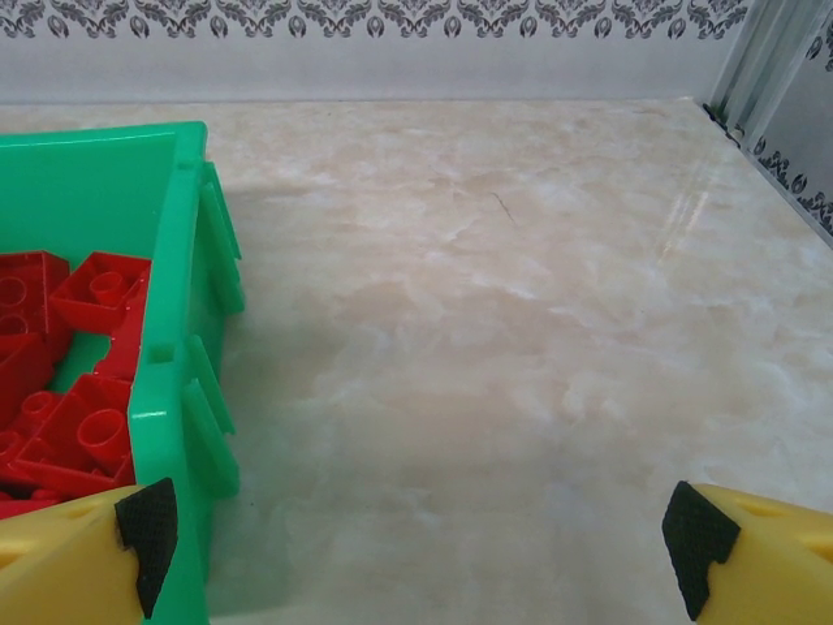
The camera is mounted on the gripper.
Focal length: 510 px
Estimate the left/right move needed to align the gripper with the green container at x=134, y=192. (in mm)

Left by 116 millimetres.

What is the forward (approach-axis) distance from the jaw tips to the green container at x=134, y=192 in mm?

~143 millimetres.

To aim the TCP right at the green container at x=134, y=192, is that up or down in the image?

Up.

